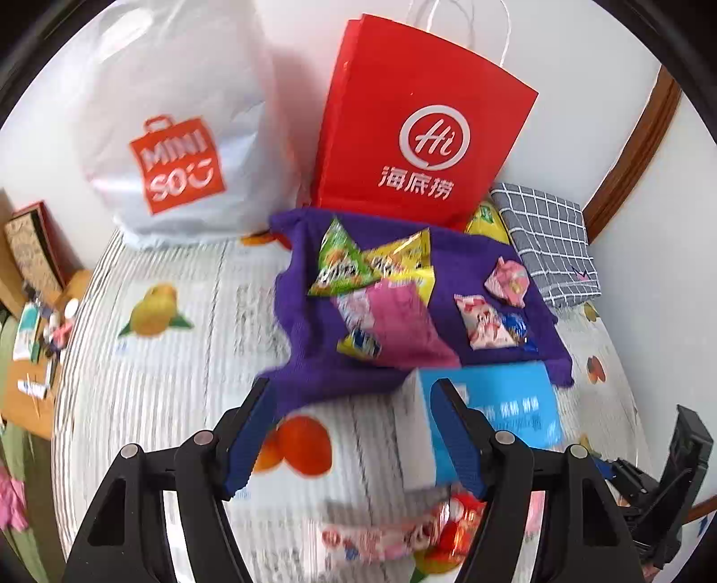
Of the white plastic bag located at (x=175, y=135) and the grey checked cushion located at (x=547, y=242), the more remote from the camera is the grey checked cushion.
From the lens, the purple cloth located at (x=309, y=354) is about 20.5 centimeters away.
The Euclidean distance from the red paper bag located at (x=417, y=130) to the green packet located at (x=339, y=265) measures 17.1 centimeters.
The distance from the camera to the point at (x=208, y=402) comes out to 19.4 centimeters.
